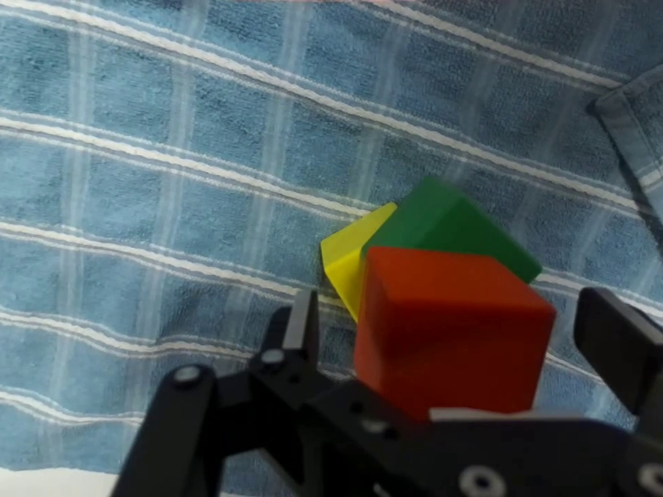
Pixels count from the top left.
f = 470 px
Question: Please tell me the depth of the red block seen at (454, 338) as seen from the camera. A rough figure will do.
Answer: About 5 inches from the camera.

Question: Estimate depth: the yellow block seen at (351, 255). A rough figure will do.
Answer: Somewhere near 9 inches.

Question: What distance separates the point at (253, 219) from the camera? A rough figure will do.
Answer: It's roughly 11 inches from the lens.

Question: What's the z-distance of the point at (277, 27) from the camera? A rough figure will do.
Answer: About 9 inches.

Question: Can you tell me which is farther away, the point at (469, 400) or the point at (184, 360)?
Answer: The point at (184, 360) is the farther one.

Question: Could you check which is nearer to the camera, the point at (204, 339) or the point at (262, 79)?
Answer: Going with the point at (262, 79).

Question: I need the actual distance from the red block seen at (454, 338) to the yellow block seen at (351, 255), not the on-screen one. A rough figure will do.
Answer: My estimate is 4 inches.

